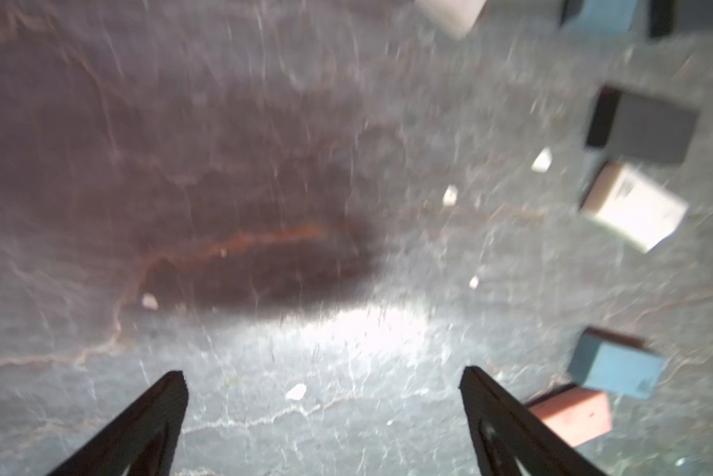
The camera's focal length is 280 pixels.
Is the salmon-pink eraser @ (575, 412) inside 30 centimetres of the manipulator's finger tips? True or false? true
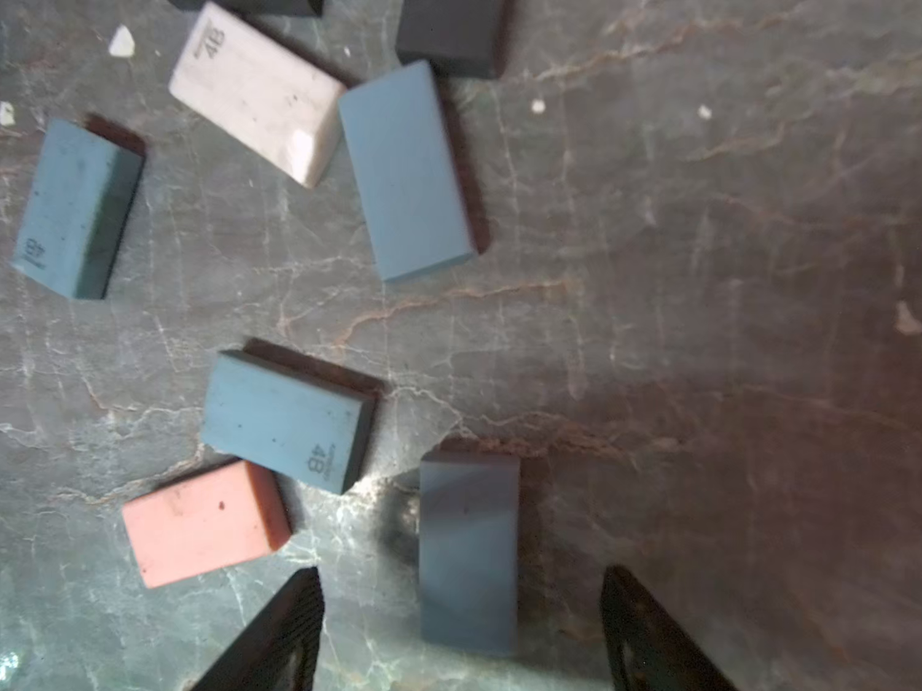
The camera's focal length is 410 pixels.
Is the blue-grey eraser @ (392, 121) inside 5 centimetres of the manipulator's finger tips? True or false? false
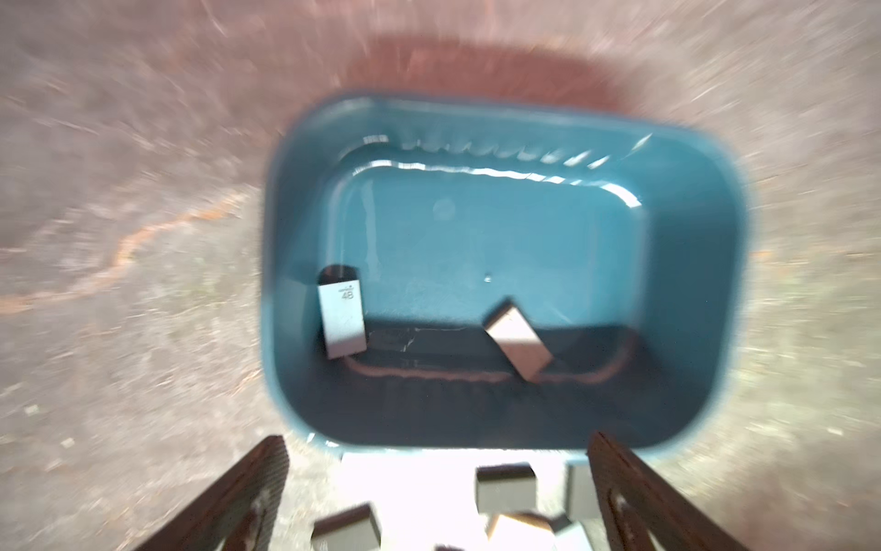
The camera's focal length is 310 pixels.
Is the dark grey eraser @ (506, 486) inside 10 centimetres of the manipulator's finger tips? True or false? false
